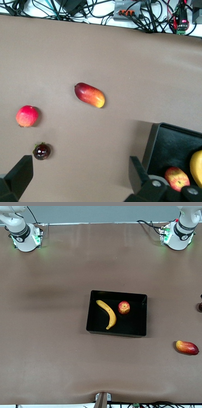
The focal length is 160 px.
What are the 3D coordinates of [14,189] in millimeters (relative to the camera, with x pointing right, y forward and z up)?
(-62, 111, -63)

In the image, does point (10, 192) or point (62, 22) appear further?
point (62, 22)

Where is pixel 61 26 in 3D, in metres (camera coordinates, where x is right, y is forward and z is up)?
(-0.157, 0.642, 0.298)

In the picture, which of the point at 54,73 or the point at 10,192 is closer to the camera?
the point at 10,192

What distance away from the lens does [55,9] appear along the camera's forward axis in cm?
64.1

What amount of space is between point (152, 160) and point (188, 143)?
14.3 cm

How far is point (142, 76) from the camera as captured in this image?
61.7cm

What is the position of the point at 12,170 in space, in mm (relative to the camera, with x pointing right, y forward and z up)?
(-65, 116, -52)

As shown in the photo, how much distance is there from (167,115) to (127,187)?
0.304 m

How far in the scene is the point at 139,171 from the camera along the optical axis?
0.123 m

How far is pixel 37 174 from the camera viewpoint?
2.034 feet

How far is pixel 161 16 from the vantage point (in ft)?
2.053

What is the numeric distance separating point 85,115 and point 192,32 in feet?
1.648

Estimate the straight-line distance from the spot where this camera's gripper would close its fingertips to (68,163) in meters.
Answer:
0.497

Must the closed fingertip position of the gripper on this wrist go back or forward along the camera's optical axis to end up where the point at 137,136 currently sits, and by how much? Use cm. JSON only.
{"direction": "forward", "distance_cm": 44.7}

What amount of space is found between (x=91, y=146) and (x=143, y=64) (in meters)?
0.369

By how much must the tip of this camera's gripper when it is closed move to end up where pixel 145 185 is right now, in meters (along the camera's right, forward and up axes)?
(0.049, -0.057, 0.009)

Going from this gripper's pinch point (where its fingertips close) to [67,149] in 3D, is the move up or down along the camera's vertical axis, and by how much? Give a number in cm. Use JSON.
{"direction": "down", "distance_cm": 12.3}

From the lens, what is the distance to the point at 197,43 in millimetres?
614

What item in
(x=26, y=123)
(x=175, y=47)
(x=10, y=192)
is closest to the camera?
(x=10, y=192)

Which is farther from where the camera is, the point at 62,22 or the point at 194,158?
the point at 62,22

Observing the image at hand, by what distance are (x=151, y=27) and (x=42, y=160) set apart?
0.660 m

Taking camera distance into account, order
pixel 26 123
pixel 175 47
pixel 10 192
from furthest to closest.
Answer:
1. pixel 175 47
2. pixel 26 123
3. pixel 10 192

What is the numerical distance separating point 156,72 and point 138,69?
0.214ft

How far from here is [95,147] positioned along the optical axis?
61.4cm

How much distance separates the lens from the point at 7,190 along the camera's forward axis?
90 millimetres

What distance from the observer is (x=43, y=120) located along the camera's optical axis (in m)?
0.628
